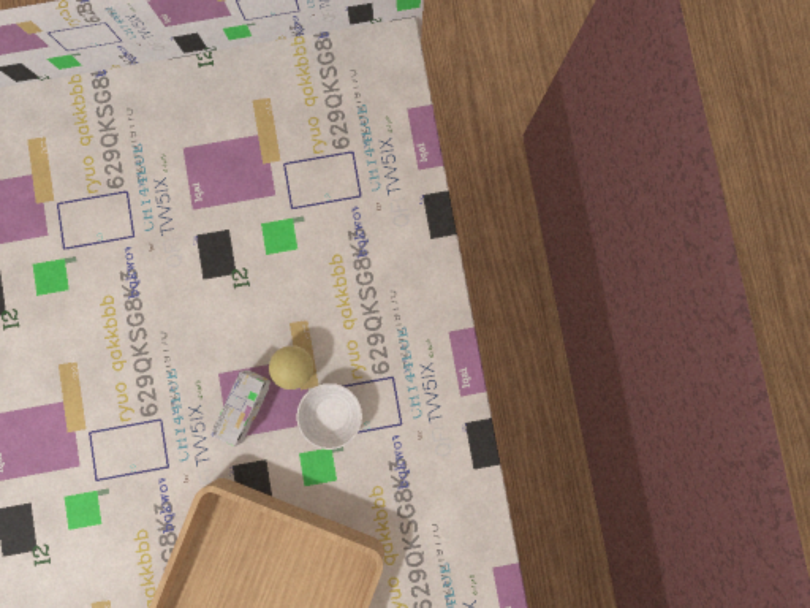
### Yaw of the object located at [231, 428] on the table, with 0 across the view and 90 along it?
~66°.

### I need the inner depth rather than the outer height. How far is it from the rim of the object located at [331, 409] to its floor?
~3 cm.

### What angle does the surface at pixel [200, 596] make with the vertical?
~90°.

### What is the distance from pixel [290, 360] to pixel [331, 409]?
~10 cm.

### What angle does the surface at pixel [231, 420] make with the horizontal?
~0°.

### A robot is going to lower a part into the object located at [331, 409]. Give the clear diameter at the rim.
~8 cm.

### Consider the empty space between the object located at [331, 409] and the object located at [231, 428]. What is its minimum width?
~5 cm.

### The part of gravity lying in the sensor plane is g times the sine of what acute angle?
~5°.

